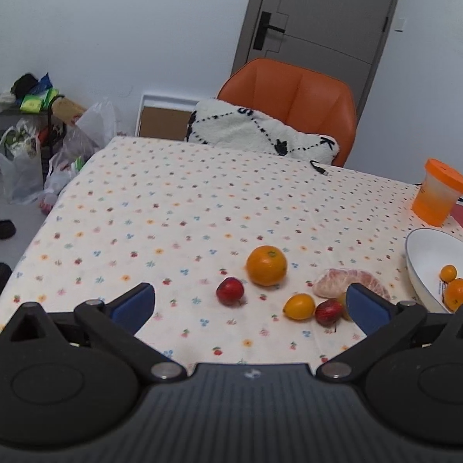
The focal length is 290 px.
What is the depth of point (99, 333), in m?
0.072
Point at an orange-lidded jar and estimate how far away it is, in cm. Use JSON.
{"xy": [441, 187], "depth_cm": 44.4}
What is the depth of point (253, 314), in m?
0.243
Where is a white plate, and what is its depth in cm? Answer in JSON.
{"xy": [430, 249], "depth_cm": 36.5}
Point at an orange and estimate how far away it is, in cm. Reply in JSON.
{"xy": [266, 265], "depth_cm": 25.8}
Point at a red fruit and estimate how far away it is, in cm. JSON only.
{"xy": [229, 291], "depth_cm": 23.6}
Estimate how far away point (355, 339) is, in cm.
24.0
